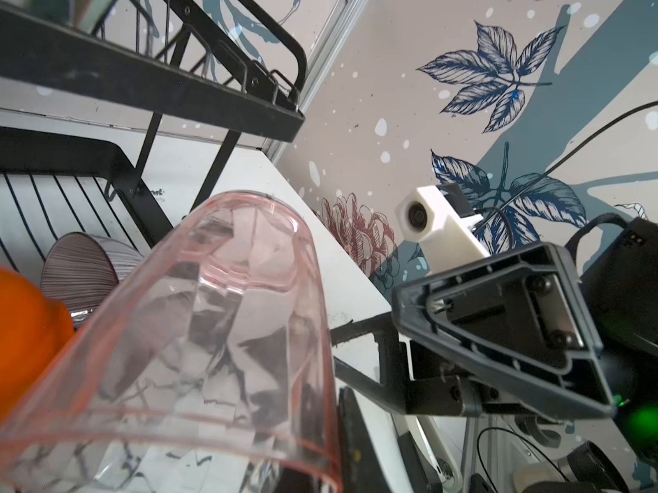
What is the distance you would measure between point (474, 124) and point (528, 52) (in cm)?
12.3

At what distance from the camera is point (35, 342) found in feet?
0.48

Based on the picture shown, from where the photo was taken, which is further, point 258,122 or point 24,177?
point 24,177

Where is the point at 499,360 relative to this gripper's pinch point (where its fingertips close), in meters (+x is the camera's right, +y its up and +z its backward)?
(0.066, 0.008, -0.012)

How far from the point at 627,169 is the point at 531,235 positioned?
0.489 ft

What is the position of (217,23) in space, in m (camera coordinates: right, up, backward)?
(-0.195, 0.366, -0.477)

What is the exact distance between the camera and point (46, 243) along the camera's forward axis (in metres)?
0.26

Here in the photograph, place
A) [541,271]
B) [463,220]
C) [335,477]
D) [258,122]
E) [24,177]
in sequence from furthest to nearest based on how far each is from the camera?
[24,177] > [463,220] > [258,122] > [541,271] > [335,477]

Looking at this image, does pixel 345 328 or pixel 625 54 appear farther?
pixel 625 54

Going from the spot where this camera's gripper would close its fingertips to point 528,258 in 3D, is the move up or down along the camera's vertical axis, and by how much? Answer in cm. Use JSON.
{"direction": "up", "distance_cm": 4.4}

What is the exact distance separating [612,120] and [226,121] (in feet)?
1.87

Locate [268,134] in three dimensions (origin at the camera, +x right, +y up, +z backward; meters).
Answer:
(-0.036, 0.062, -0.162)

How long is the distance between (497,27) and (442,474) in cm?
65.0

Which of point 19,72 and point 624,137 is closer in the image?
point 19,72

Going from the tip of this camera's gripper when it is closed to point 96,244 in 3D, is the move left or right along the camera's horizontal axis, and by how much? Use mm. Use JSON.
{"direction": "left", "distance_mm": 153}

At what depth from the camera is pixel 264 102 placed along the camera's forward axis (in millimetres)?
146

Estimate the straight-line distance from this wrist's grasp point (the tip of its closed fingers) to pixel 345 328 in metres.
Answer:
0.10

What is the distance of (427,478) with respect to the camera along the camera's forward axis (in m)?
0.34

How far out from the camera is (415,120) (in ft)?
1.86

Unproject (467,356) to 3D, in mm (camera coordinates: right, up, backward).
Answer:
(51, -38, -103)

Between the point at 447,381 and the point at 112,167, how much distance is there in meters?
0.40

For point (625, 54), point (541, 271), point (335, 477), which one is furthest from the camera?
point (625, 54)

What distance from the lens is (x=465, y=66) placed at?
0.51 m

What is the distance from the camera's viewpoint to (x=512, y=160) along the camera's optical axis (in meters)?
0.49

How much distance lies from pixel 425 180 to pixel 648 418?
46.7cm

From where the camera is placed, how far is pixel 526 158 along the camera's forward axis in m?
0.48

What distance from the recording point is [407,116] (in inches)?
22.63
